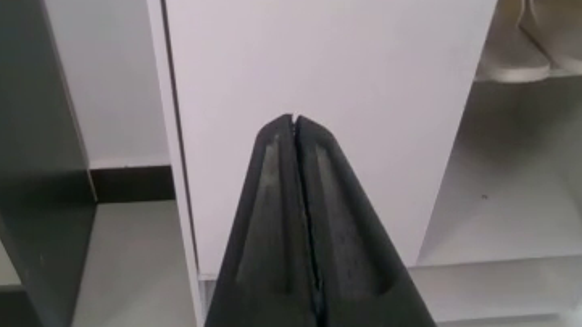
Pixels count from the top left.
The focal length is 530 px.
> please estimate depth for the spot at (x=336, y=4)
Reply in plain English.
The camera sees the spot at (x=336, y=4) at a depth of 36.6cm.
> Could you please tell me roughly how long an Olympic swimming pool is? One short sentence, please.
An Olympic swimming pool is 50 metres long.
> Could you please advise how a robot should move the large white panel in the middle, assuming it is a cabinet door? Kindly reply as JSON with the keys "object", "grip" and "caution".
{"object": "large white panel", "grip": "hold or push it gently by a side edge", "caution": "move it slowly and stop if it resists, as it may swing or slide"}
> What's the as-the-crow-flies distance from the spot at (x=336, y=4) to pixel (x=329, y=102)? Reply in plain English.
From the spot at (x=336, y=4) to pixel (x=329, y=102) it is 8.2cm.
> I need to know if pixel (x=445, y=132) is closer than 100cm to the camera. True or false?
true
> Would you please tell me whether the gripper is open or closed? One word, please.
Closed
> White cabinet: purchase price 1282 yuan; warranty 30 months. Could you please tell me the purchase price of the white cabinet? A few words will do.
1282 yuan
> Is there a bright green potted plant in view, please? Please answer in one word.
No
